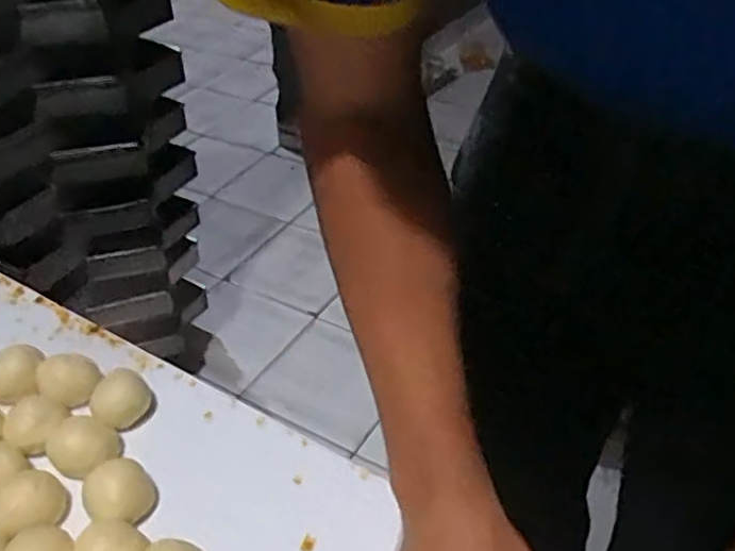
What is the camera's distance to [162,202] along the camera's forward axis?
1378 millimetres

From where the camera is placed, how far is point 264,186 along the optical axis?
2.18 metres

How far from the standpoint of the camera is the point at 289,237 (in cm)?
195.0

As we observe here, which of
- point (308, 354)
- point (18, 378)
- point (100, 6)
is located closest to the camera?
point (18, 378)

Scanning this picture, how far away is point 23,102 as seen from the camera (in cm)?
105.6

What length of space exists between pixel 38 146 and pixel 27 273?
0.23 m

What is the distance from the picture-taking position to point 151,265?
4.537 ft

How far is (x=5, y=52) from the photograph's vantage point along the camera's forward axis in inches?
39.52

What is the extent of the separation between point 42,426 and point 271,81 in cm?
219.4

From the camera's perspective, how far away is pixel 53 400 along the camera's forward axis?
1.772ft

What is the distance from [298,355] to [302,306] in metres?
0.18

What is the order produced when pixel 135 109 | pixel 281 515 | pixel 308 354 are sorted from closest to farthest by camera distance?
pixel 281 515, pixel 135 109, pixel 308 354

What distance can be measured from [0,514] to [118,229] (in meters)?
0.90

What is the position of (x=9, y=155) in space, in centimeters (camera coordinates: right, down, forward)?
(-54.6, -18.3, 107.0)

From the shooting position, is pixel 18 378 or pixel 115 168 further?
pixel 115 168

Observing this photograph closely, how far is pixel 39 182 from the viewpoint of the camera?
112.9cm

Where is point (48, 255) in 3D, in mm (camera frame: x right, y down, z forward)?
(-549, -34, 1213)

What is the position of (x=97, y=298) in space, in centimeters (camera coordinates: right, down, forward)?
(-50.5, 4.3, 132.2)

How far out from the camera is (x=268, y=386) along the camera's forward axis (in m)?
1.53

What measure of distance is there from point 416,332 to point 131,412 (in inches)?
9.70

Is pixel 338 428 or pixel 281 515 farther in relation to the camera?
pixel 338 428

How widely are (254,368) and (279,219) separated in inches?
22.94
